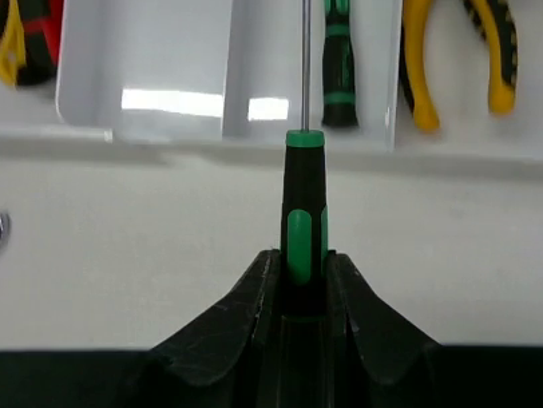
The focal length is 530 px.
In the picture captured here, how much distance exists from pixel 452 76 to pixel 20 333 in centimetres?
27.0

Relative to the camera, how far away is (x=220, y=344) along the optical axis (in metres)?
0.083

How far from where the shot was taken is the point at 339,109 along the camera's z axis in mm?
257

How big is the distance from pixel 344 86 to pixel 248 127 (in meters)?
0.055

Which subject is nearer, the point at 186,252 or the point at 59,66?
the point at 59,66

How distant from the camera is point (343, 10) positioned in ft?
0.851

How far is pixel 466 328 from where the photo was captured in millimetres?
265

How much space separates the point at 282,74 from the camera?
0.274m

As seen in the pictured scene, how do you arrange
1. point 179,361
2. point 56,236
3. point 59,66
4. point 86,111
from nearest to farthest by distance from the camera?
point 179,361, point 59,66, point 86,111, point 56,236

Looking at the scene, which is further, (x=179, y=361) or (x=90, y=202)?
(x=90, y=202)

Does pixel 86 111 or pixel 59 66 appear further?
pixel 86 111

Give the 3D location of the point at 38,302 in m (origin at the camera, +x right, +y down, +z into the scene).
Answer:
(-0.128, 0.054, 0.297)

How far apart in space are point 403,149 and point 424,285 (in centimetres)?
7.1

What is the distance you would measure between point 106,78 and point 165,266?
106mm

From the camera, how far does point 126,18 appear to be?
0.286 m

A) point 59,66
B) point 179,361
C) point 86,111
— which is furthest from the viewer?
point 86,111

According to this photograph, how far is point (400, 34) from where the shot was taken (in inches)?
10.16

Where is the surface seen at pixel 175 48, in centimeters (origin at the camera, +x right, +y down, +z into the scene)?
(-5.1, -8.3, 28.2)

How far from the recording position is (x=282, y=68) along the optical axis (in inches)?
10.78

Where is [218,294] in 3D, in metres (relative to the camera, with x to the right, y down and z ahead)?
(-0.028, 0.048, 0.283)

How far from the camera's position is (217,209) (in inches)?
11.14

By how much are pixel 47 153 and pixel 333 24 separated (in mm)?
170

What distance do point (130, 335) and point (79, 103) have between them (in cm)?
12.4
